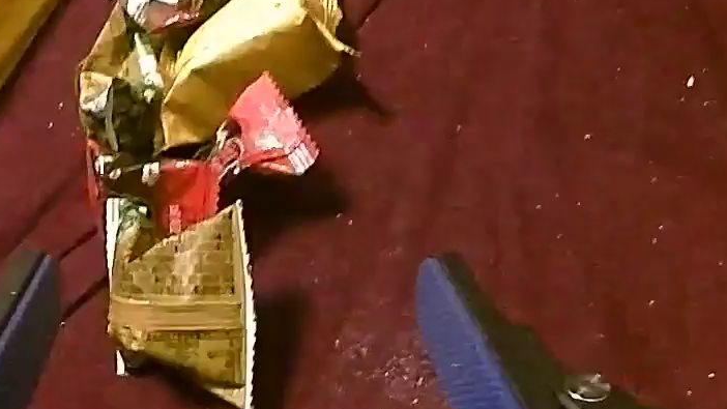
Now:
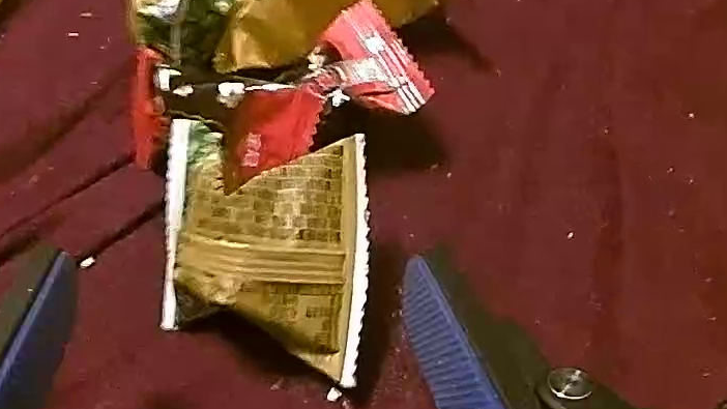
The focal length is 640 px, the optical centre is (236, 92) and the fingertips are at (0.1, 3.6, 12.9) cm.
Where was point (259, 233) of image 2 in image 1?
[158, 291]
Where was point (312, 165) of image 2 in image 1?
[204, 230]
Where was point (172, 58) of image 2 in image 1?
[110, 145]
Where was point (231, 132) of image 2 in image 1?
[155, 205]
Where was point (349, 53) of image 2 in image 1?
[249, 125]
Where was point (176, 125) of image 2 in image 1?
[109, 204]
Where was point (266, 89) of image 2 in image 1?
[177, 167]
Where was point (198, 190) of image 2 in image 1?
[116, 259]
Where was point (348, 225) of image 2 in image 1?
[239, 278]
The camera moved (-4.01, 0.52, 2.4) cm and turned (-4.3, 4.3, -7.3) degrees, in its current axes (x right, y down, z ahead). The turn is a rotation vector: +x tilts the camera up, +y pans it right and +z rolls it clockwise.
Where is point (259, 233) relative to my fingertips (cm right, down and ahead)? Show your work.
In image 1: (158, 291)
Lens distortion: small
Corrected for the turn = (158, 291) rotated by (4.3, -4.3, 7.3) degrees = (89, 227)
Parallax in x = 89 − 259 = -170 px
Pixels from centre = 89 − 236 = -147 px
Depth = (focal length × move right − pixels from centre × move ahead) ÷ parallax = (640 × (-4.01) − (-147) × 2.4) ÷ (-170) = (-2566.4 − (-352.8)) ÷ (-170) = -2213.6 ÷ (-170) = 13.0 cm
Right of the camera = (x − centre x) × depth ÷ focal length = (259 − 236) × 13.0 ÷ 640 = 0.5 cm
Down from the camera = (y − centre y) × depth ÷ focal length = (233 − 92) × 13.0 ÷ 640 = 2.9 cm
From the fingertips = (right, down, depth) − fingertips = (0.5, 2.9, 13.0) − (0.1, 3.6, 12.9) = (0.4, -0.7, 0.1) cm
Between the fingers? yes
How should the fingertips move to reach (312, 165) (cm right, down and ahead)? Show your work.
In image 1: (204, 230)
Lens distortion: small
Corrected for the turn = (204, 230) rotated by (4.3, -4.3, 7.3) degrees = (142, 173)
Parallax in x = 142 − 312 = -170 px
Pixels from centre = 142 − 236 = -94 px
Depth = (focal length × move right − pixels from centre × move ahead) ÷ parallax = (640 × (-4.01) − (-94) × 2.4) ÷ (-170) = (-2566.4 − (-225.6)) ÷ (-170) = -2340.8 ÷ (-170) = 13.8 cm
Right of the camera = (x − centre x) × depth ÷ focal length = (312 − 236) × 13.8 ÷ 640 = 1.6 cm
Down from the camera = (y − centre y) × depth ÷ focal length = (165 − 92) × 13.8 ÷ 640 = 1.6 cm
From the fingertips = (right, down, depth) − fingertips = (1.6, 1.6, 13.8) − (0.1, 3.6, 12.9) = (1.5, -2.0, 0.9) cm
Between the fingers? maybe
